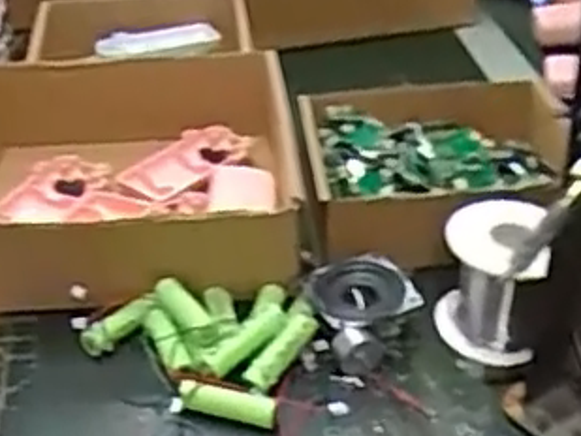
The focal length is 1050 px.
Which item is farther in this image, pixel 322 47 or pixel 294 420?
pixel 322 47

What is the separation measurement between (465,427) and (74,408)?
0.195 meters

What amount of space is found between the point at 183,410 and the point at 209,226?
0.338ft

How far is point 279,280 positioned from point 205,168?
13.4 cm

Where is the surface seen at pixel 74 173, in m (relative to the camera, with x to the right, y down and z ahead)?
(-0.144, -0.029, 0.691)

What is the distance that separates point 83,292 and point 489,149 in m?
0.275

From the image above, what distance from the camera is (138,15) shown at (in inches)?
32.03

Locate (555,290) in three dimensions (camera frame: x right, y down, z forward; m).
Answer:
(0.126, 0.034, 0.509)

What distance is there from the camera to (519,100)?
0.714 meters

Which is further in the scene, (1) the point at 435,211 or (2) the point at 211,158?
(2) the point at 211,158

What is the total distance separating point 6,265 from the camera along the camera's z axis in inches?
22.04

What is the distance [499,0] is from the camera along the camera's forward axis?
985 millimetres

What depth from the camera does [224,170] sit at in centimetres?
68.4

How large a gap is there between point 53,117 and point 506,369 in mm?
375

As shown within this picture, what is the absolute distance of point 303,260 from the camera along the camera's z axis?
616 mm

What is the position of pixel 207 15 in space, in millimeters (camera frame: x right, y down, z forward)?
(-66, -160, 830)

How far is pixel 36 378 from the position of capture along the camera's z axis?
1.787 ft

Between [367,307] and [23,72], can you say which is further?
[23,72]

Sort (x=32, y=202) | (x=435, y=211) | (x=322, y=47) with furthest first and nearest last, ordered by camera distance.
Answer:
1. (x=322, y=47)
2. (x=32, y=202)
3. (x=435, y=211)

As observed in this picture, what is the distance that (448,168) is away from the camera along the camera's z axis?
0.658m

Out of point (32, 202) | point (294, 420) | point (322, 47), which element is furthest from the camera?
point (322, 47)

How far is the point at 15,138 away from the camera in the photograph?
764mm

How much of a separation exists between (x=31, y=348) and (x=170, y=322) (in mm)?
78
